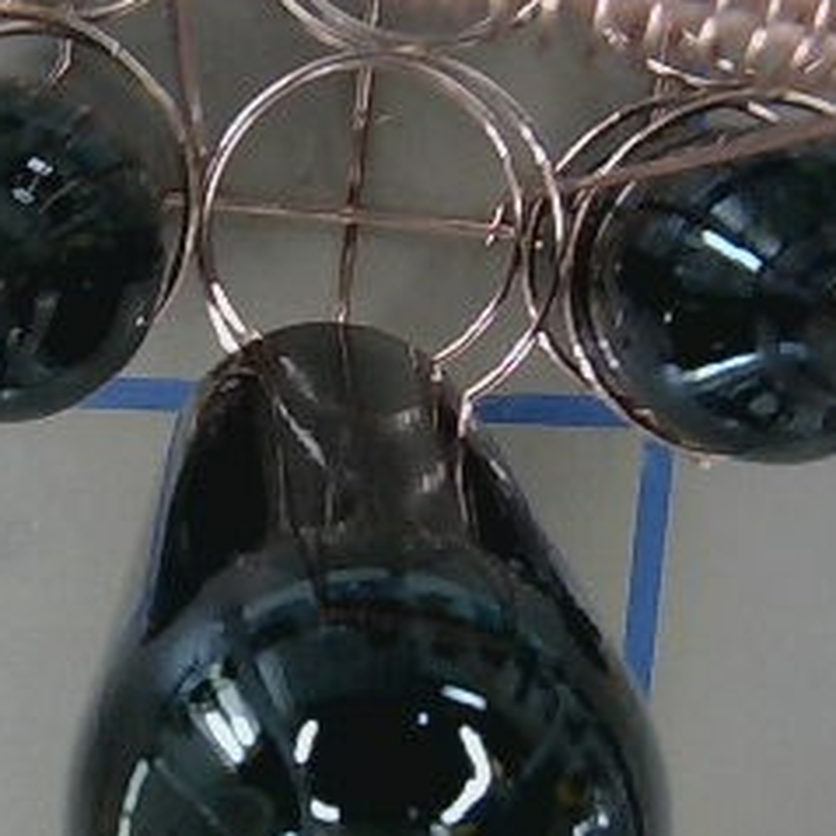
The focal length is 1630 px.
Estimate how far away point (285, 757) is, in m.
0.17
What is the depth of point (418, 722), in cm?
16.4
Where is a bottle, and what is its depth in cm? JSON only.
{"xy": [771, 302], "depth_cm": 31.5}
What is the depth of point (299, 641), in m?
0.17
